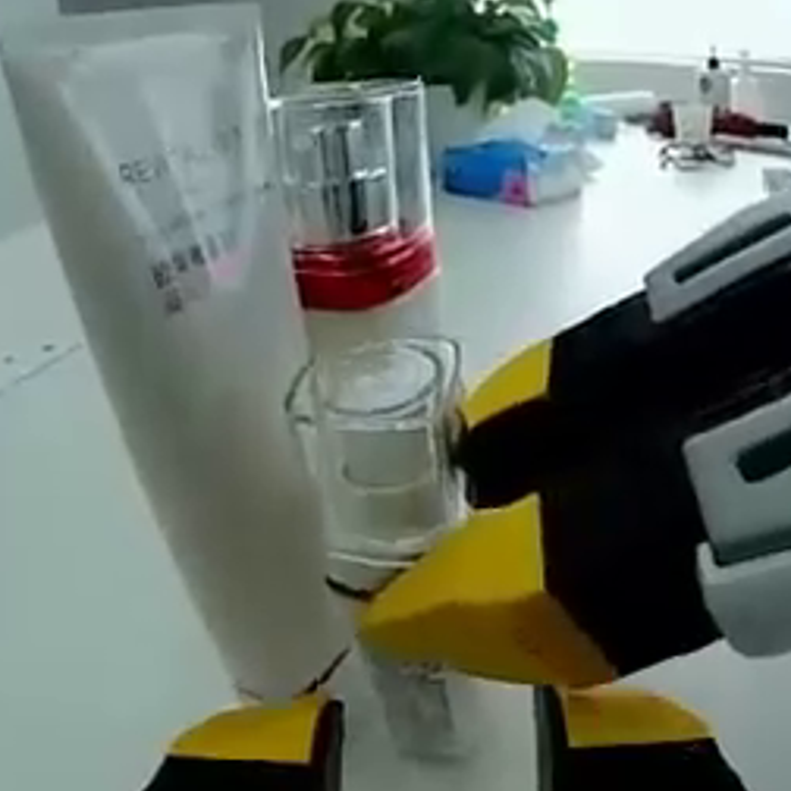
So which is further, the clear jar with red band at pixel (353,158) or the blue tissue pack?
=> The blue tissue pack.
